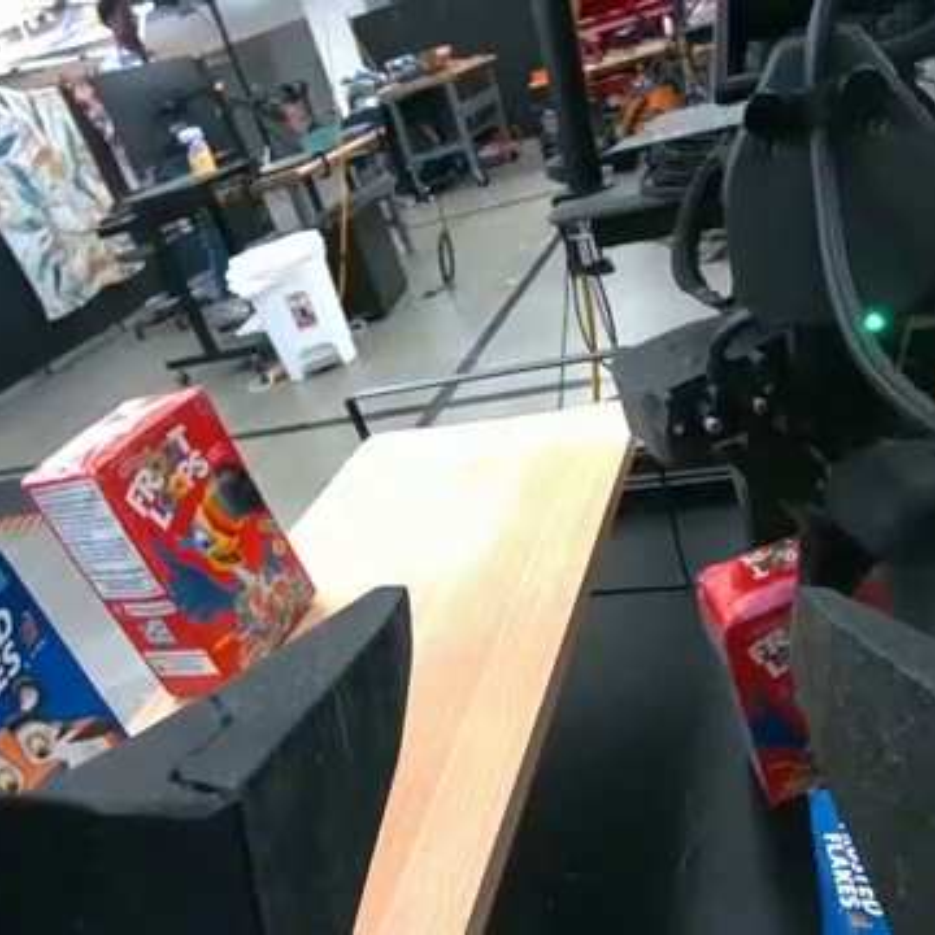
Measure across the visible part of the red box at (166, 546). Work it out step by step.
Physical size ≈ 7.9 cm
Edge pixels: (99, 593), (256, 486)
Size in pixels = √((256 − 99)² + (593 − 486)²) = 190 px
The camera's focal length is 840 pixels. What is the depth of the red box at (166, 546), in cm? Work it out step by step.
Depth = focal length × physical size / size in pixels = 840 × 7.9 / 190 = 34.9 cm
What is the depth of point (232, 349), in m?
4.14
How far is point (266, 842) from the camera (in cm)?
6.0
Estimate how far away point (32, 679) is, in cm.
27.5
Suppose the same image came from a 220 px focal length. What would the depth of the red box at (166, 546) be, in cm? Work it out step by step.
Depth = focal length × physical size / size in pixels = 220 × 7.9 / 190 = 9.1 cm
